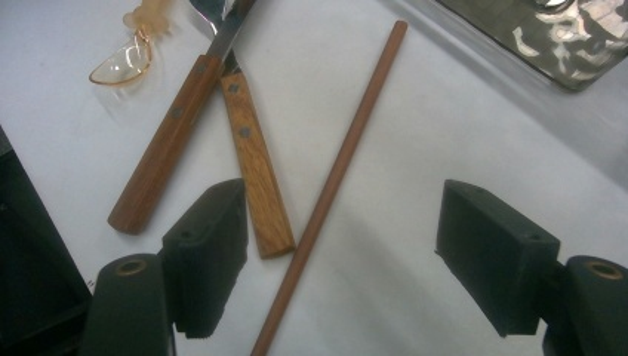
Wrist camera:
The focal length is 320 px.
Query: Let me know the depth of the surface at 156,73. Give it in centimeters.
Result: 18.6cm
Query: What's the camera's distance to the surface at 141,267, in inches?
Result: 2.5in
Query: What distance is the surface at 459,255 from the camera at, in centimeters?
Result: 8.8cm
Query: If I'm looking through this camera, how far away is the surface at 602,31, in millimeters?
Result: 137mm
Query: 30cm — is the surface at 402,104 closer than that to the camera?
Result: yes
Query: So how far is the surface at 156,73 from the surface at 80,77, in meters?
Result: 0.045m
